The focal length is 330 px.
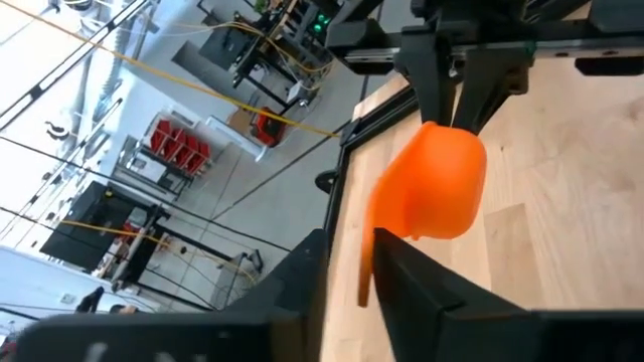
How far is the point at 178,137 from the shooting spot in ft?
16.118

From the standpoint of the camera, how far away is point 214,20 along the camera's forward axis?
4516 mm

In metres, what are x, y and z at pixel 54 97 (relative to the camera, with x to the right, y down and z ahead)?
(-3.298, -1.065, 3.940)

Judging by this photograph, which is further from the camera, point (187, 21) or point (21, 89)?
point (187, 21)

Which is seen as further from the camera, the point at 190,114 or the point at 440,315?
the point at 190,114

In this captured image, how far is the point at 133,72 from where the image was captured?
14.915 ft

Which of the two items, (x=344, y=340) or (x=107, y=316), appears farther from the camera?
(x=344, y=340)

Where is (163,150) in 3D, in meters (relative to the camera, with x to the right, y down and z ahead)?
(-2.400, -0.504, 4.836)

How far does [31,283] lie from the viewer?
3.370 meters

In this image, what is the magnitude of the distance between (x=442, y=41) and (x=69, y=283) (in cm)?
456.2

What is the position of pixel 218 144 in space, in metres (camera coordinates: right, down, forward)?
(-1.706, -0.643, 5.256)

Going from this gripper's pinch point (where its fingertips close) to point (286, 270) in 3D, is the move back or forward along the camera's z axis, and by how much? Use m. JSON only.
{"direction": "back", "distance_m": 0.039}

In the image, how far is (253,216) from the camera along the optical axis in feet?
13.076

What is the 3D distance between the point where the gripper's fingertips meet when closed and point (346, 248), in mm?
487

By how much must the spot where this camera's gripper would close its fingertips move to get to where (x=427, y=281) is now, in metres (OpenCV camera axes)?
(0.012, 0.002, -0.040)

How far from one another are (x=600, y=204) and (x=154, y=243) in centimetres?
299.0

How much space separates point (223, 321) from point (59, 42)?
16.130 ft

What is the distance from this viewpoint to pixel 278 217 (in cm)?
334.7

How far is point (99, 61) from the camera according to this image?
4.299 metres

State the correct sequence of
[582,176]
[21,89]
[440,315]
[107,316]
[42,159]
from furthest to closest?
[42,159] → [21,89] → [582,176] → [440,315] → [107,316]

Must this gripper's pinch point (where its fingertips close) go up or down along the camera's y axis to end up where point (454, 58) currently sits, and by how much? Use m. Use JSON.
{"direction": "up", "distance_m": 0.097}

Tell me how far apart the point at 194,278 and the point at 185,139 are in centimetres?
235.2

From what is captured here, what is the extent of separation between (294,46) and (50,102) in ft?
10.369

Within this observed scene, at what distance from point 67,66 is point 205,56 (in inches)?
60.09

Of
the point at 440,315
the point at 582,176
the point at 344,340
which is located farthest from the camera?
the point at 344,340

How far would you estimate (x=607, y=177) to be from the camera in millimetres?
311

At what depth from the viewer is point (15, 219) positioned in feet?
11.098
